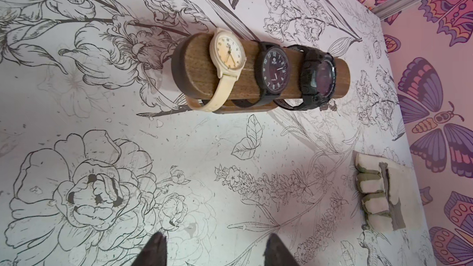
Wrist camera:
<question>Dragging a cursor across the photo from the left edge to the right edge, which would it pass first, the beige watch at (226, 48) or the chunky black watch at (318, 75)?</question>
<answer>the beige watch</answer>
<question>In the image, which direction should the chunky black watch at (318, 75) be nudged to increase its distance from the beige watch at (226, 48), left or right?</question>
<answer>right</answer>
